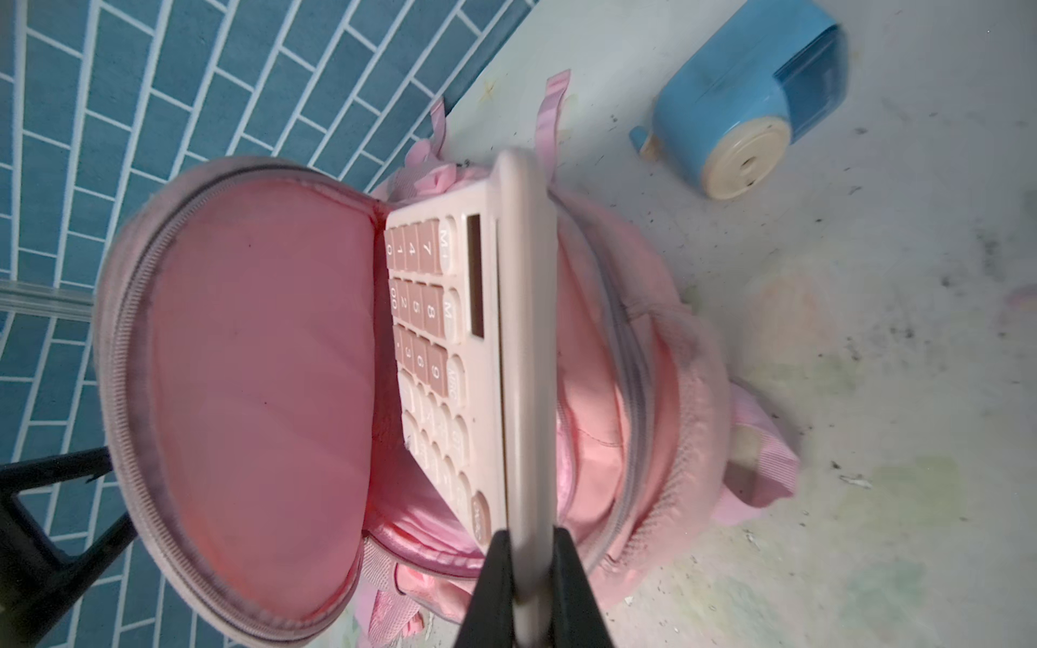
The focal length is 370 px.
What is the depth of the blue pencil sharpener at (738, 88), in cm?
20.7
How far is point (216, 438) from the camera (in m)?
0.159
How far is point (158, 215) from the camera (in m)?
0.156
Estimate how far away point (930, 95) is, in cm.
19.0
